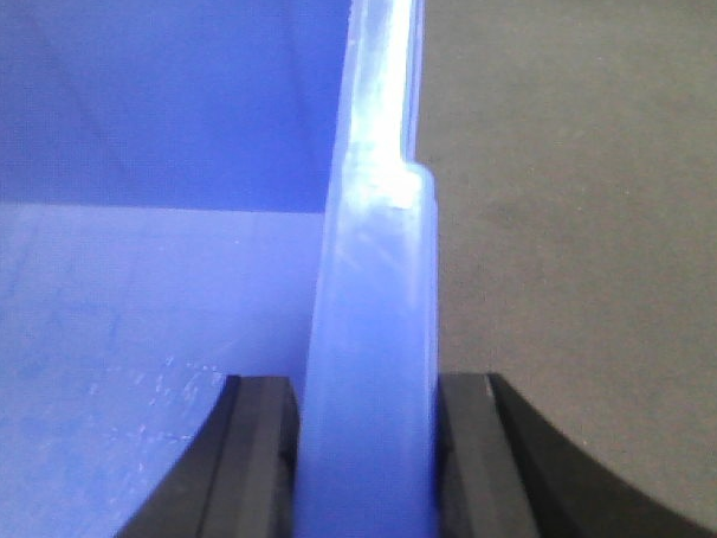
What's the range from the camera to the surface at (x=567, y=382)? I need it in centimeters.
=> 45.3
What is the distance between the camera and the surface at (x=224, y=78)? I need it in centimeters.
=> 24.5
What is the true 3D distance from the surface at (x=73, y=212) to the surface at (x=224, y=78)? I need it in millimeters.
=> 148
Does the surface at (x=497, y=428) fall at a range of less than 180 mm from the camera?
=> Yes
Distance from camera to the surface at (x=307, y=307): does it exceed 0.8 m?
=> No
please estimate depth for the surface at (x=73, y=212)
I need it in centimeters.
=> 33.6
